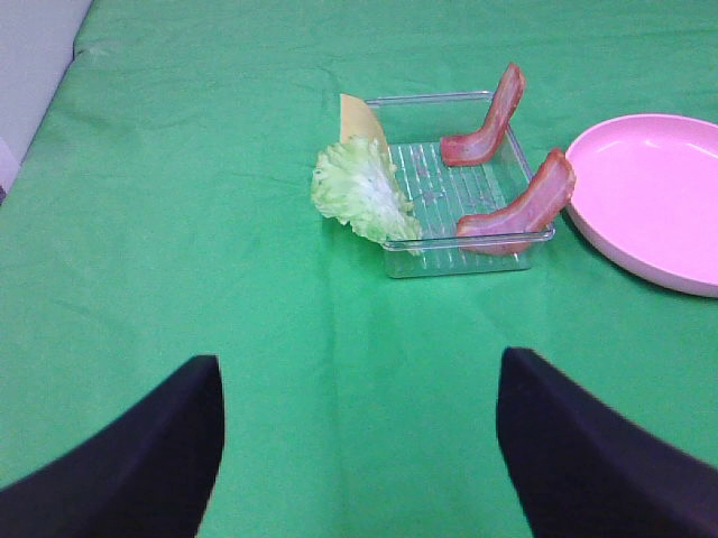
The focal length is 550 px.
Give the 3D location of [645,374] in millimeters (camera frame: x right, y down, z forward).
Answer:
(203, 92, 393)

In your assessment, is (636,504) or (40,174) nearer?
(636,504)

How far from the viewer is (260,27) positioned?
72.6 centimetres

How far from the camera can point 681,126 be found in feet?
1.762

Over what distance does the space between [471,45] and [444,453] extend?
1.699 feet

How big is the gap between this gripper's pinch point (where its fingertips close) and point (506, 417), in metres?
0.032

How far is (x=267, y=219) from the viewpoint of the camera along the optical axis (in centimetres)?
49.6

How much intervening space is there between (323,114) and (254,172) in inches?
4.45

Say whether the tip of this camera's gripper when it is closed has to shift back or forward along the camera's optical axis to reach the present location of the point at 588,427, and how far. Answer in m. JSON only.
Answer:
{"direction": "back", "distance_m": 0.036}

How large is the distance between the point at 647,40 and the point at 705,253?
362 mm

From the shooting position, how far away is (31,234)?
485 mm

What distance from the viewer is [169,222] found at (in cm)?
49.4

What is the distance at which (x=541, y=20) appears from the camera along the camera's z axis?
2.412 ft

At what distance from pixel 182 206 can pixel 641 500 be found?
486 millimetres

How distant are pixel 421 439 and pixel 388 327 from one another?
88 millimetres

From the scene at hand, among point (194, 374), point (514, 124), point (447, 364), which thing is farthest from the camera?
point (514, 124)

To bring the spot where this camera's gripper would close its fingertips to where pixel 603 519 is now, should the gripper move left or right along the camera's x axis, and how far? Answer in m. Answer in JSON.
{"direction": "right", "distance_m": 0.034}

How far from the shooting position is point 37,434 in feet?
1.205

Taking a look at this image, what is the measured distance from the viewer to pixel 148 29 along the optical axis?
28.38 inches

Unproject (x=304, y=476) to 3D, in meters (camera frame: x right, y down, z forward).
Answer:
(-0.032, 0.145, 0.348)

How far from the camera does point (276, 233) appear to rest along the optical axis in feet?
1.589

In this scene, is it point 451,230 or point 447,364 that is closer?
point 447,364

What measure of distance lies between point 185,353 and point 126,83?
379 mm

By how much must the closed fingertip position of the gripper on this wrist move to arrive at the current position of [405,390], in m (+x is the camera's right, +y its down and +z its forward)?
(0.034, 0.070, 0.265)

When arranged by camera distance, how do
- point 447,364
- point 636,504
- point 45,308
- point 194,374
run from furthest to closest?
1. point 45,308
2. point 447,364
3. point 194,374
4. point 636,504

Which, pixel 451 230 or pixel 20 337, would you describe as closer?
pixel 20 337

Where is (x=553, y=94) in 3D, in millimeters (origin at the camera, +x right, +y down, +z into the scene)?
(220, -167, 622)
